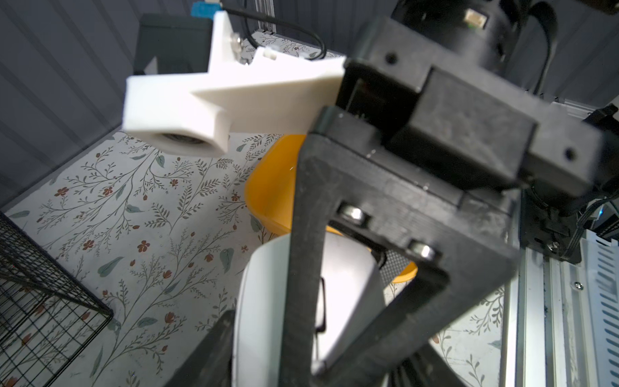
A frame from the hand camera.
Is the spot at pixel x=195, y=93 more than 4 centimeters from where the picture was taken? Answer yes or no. Yes.
